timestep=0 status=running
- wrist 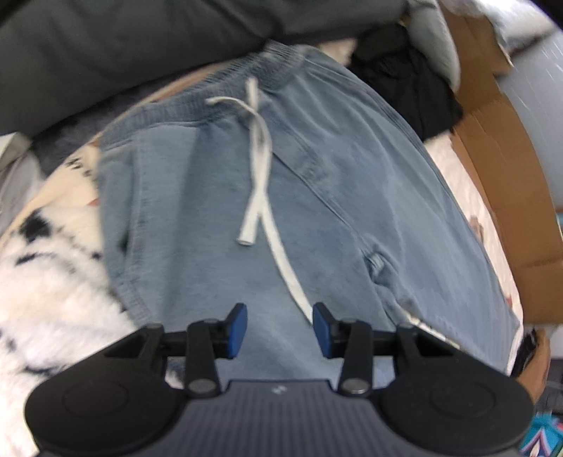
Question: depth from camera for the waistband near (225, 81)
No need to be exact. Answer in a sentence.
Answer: The depth is 256 millimetres.

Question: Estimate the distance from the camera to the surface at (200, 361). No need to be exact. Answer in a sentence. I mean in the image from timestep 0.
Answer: The surface at (200, 361) sits about 69 millimetres away.

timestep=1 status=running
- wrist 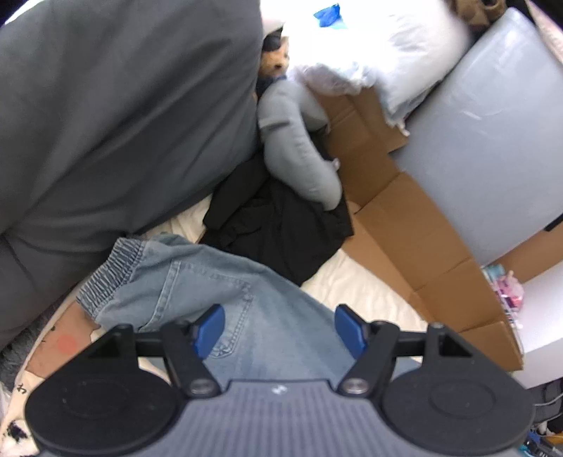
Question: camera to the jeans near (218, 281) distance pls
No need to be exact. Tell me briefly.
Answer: Roughly 406 millimetres from the viewpoint.

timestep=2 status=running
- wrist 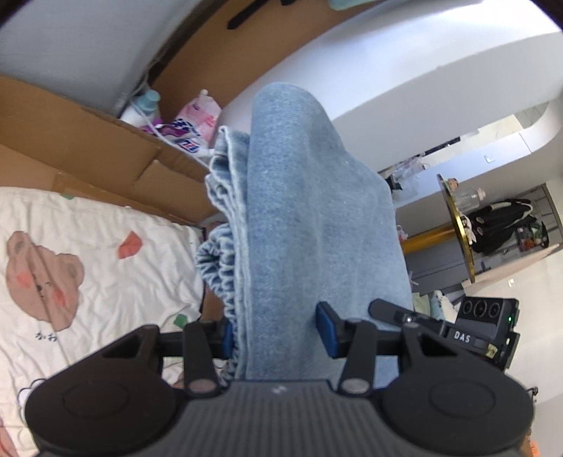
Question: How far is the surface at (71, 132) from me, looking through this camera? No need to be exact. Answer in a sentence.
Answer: That's 351 millimetres.

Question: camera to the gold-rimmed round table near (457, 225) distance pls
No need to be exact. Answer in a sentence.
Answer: I'd estimate 782 millimetres.

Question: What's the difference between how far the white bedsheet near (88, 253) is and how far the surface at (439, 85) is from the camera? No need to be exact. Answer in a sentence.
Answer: Depth difference is 92 millimetres.

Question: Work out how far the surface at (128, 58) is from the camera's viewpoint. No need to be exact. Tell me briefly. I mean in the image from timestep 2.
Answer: 305 millimetres or so.

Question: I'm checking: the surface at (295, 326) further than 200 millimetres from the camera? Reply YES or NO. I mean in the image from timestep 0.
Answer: YES.

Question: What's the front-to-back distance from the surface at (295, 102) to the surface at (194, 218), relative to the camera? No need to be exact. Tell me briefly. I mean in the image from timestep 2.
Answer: About 527 millimetres further away.

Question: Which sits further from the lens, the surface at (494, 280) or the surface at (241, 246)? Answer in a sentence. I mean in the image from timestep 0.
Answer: I think the surface at (494, 280).

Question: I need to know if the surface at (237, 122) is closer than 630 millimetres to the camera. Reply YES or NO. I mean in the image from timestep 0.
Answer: YES.

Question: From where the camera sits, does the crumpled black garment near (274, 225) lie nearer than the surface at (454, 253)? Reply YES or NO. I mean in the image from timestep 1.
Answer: YES.

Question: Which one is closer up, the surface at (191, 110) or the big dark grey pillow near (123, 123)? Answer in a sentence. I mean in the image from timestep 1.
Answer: The big dark grey pillow near (123, 123) is nearer.

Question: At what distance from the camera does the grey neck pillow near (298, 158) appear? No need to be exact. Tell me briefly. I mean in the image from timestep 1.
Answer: Roughly 407 millimetres from the viewpoint.

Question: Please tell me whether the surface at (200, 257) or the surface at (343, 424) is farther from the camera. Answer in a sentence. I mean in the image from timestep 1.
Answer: The more distant is the surface at (200, 257).

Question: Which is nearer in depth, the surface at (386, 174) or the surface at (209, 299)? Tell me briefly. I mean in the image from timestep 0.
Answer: Looks like the surface at (209, 299).

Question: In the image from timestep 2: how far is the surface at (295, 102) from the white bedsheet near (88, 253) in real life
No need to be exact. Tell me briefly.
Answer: Best guess: 497 millimetres.

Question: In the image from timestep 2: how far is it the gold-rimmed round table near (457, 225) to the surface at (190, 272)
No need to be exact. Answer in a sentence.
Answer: The distance is about 896 millimetres.

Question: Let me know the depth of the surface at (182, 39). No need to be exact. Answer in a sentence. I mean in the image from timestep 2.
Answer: That's 457 millimetres.

